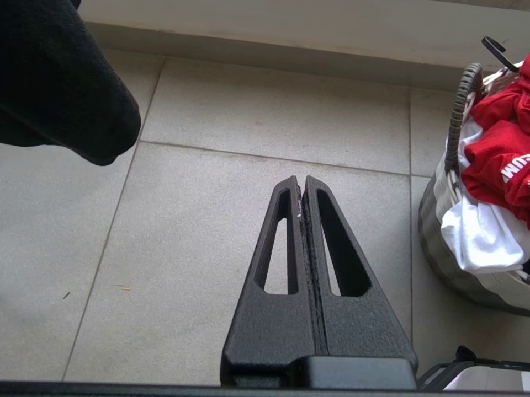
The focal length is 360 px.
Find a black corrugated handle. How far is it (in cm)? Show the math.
Location: (470, 83)
Opposite edges: (446, 172), (477, 62)
Span in pixels = sqrt((477 - 446)^2 + (172 - 62)^2) = 114 px
Real span: about 12.5 cm
Depth = focal length * real span / span in pixels = 360 * 12.5 / 114 = 39.5 cm
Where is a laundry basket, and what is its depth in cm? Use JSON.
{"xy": [507, 291], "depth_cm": 44.2}
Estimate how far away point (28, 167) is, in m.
0.749
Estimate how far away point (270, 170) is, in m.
0.768
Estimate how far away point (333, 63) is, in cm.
81.5
